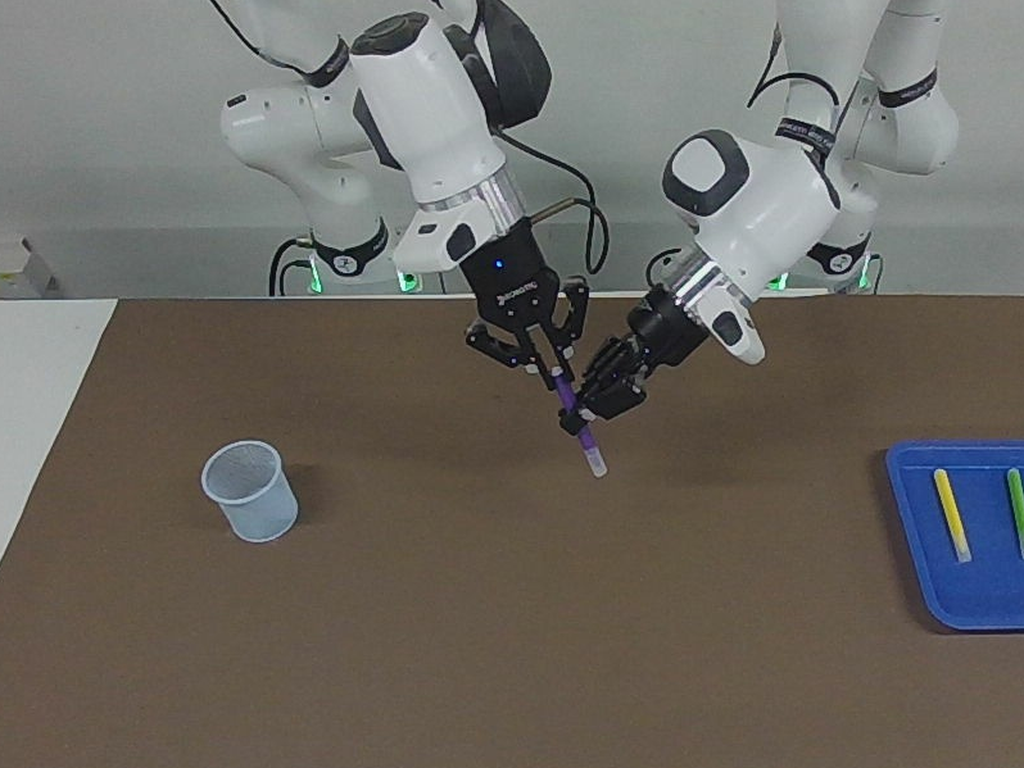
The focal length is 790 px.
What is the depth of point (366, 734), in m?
0.85
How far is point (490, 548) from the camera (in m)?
0.99
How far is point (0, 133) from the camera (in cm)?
164.4
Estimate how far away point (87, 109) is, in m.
1.60
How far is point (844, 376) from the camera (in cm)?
115.9
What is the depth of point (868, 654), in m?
0.92
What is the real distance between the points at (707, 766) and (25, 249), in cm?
195.8
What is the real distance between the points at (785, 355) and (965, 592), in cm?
42.2
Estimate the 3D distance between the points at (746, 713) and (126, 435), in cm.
89.1
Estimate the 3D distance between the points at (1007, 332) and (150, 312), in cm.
132.0
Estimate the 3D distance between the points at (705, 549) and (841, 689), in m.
0.23
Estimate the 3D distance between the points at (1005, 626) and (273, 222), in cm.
171.7
